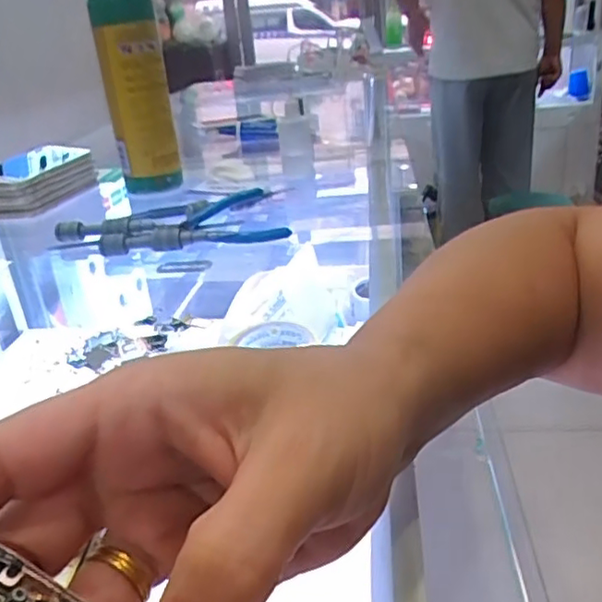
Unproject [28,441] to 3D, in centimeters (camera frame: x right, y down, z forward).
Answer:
(-5.9, 3.1, 13.6)

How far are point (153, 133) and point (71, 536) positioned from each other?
0.56 m

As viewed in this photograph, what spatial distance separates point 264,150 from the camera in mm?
899

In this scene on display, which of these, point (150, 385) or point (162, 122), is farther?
point (162, 122)

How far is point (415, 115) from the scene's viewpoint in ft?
8.68

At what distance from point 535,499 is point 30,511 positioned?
1.24 m

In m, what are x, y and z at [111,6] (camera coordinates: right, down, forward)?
(-0.181, -0.281, 0.597)

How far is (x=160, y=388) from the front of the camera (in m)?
0.14

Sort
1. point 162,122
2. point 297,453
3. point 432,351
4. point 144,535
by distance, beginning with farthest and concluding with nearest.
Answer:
1. point 162,122
2. point 432,351
3. point 144,535
4. point 297,453

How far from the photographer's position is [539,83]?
247.0 cm

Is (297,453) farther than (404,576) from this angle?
No

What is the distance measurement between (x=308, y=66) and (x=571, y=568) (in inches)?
53.73

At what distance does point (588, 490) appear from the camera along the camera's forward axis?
3.954ft

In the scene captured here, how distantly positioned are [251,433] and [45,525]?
5.2 cm

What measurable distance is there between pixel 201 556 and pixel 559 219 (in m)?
0.29

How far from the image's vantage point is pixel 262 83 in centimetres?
175.2

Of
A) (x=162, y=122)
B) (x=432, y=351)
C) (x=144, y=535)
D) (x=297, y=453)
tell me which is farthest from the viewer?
(x=162, y=122)

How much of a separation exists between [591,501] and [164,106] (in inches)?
42.40

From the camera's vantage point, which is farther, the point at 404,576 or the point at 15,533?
the point at 404,576

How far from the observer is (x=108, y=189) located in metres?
0.76

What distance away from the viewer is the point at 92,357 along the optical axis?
354 millimetres

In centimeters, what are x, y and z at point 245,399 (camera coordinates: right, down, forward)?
(-1.3, 2.3, 14.7)

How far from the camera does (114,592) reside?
148 millimetres
